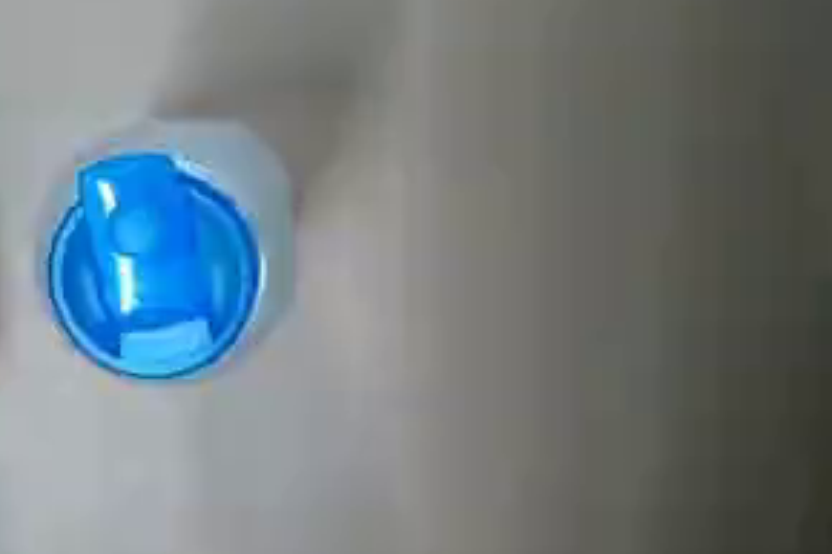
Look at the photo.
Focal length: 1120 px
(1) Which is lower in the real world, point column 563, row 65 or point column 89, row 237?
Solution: point column 563, row 65
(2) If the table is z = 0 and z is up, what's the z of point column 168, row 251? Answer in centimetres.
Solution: 25
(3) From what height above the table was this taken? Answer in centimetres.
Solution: 57
